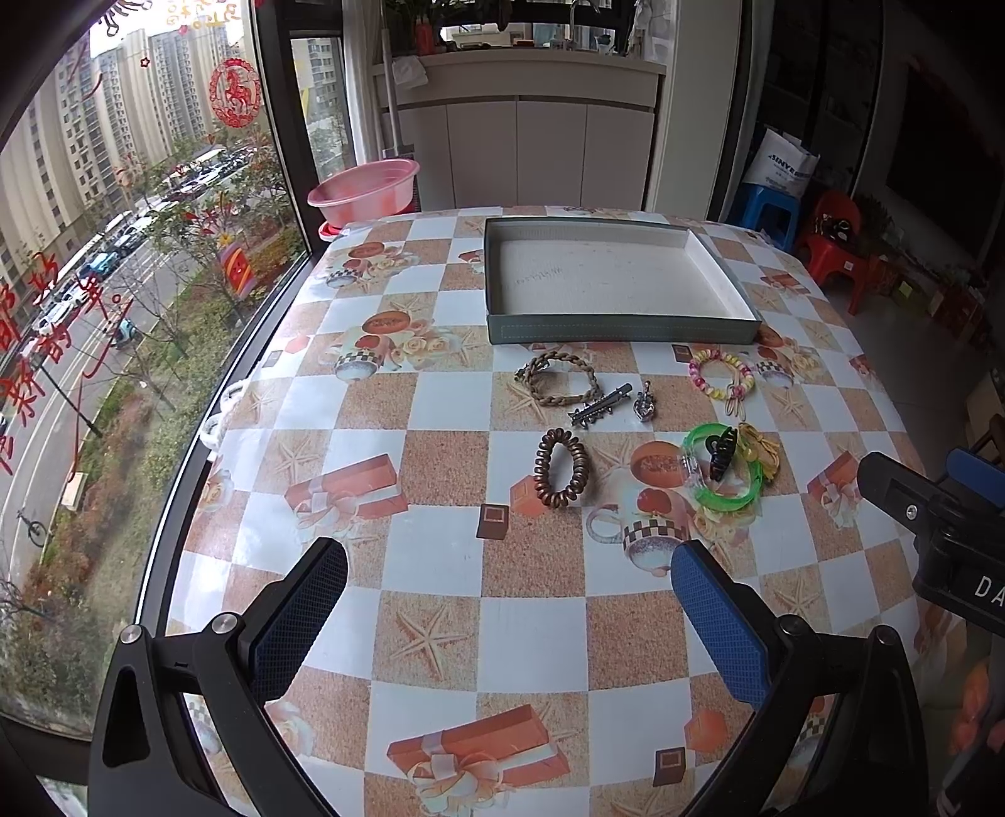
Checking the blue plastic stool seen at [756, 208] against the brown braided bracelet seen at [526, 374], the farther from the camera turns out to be the blue plastic stool.
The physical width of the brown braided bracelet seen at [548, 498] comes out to 3.8 cm.
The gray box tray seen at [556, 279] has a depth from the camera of 41.7 cm.
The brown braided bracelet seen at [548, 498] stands 1.9 cm high.
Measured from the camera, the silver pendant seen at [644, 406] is 31.0 cm away.
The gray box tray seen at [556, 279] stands 3.5 cm high.
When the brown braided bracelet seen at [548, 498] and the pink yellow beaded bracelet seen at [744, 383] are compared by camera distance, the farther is the pink yellow beaded bracelet.
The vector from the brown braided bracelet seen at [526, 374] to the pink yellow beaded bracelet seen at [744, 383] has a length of 21.1 cm.
